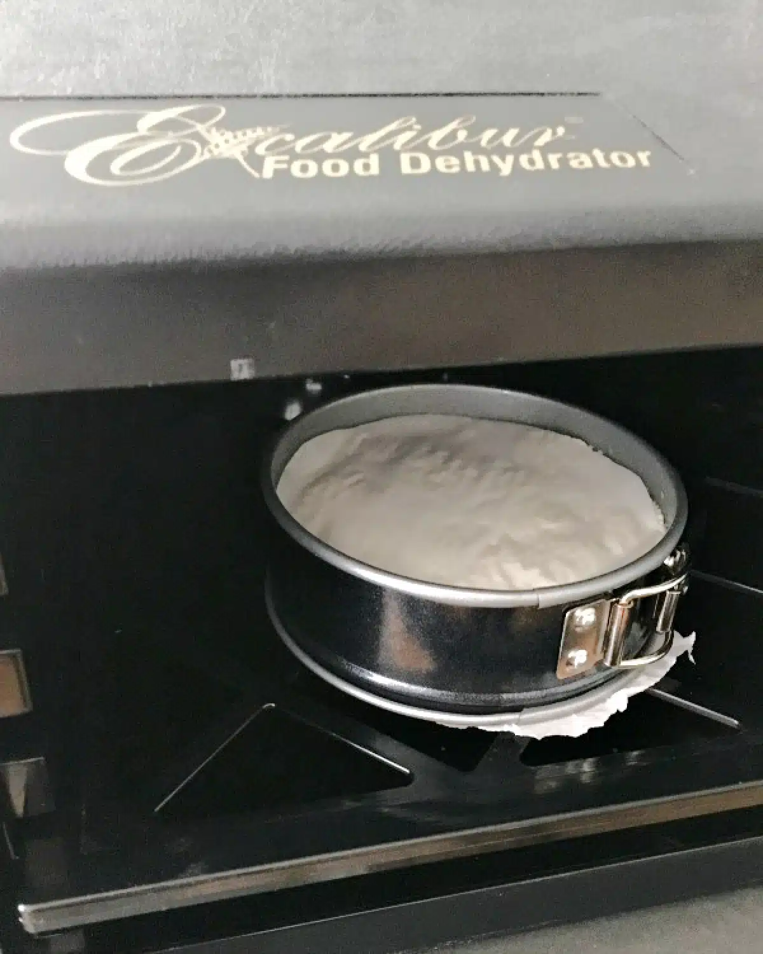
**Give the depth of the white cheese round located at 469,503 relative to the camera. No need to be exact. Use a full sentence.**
The camera is separated from the white cheese round located at 469,503 by 641mm.

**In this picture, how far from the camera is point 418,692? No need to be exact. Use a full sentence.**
The distance from the camera to point 418,692 comes out to 574mm.

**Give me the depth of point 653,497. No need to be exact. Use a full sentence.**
Relative to the camera, point 653,497 sits at a depth of 650mm.

